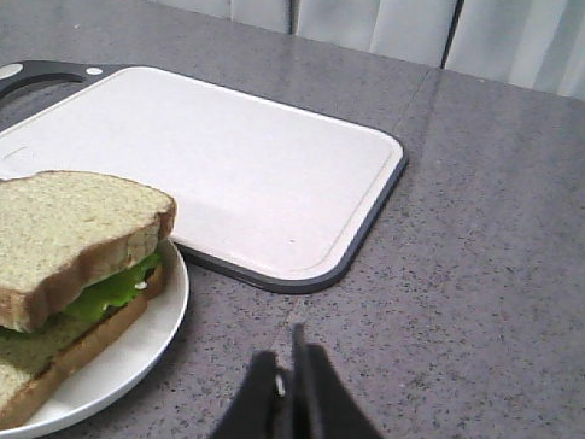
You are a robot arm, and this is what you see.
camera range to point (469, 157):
0.55m
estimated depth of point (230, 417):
0.09m
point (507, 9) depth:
0.67m
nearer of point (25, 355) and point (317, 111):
Point (25, 355)
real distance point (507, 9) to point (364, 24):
0.16m
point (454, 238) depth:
0.44m
